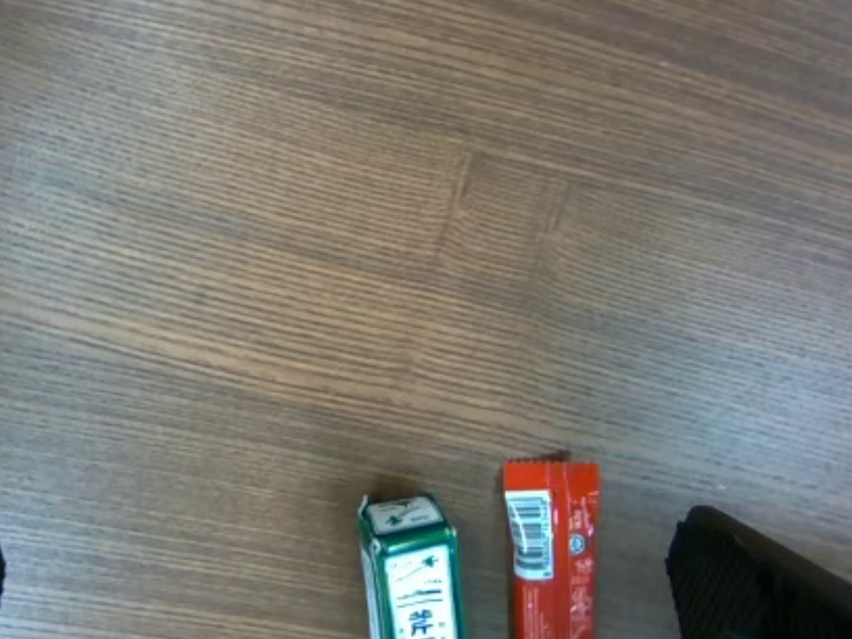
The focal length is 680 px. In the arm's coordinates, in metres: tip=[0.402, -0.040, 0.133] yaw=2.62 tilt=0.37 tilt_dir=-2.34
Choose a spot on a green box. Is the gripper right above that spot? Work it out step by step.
Green box: pixel (410, 537)
Where the gripper would land: (296, 362)
Gap right in the picture ≈ 0.037 m
Gap up in the picture ≈ -0.054 m
Picture right, in the arm's axes = (cos(yaw), sin(yaw)) = (cos(2.62), sin(2.62)) = (-0.867, 0.498)
Picture up, in the arm's axes = (-sin(yaw), cos(yaw)) = (-0.498, -0.867)
Move = gap right × picture right + gap up × picture up = 0.037 × (-0.867, 0.498) + (-0.054) × (-0.498, -0.867) = (-0.005, 0.065) m
New position = tip + move = (0.402, -0.040) + (-0.005, 0.065) = (0.397, 0.025) m
Length of the move = √((-0.005)² + 0.065²) = 0.065 m
Lined up (within 0.02 m)? 0.065 ≥ 0.02, so no
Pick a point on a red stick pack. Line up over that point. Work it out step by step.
Red stick pack: pixel (550, 485)
Where the gripper would land: (296, 362)
Gap right in the picture ≈ 0.093 m
Gap up in the picture ≈ -0.045 m
Picture right, in the arm's axes = (cos(yaw), sin(yaw)) = (cos(2.62), sin(2.62)) = (-0.867, 0.498)
Picture up, in the arm's axes = (-sin(yaw), cos(yaw)) = (-0.498, -0.867)
Move = gap right × picture right + gap up × picture up = 0.093 × (-0.867, 0.498) + (-0.045) × (-0.498, -0.867) = (-0.058, 0.085) m
New position = tip + move = (0.402, -0.040) + (-0.058, 0.085) = (0.344, 0.045) m
Length of the move = √((-0.058)² + 0.085²) = 0.103 m
Lined up before the move (within 0.02 m)? 0.103 ≥ 0.02, so no
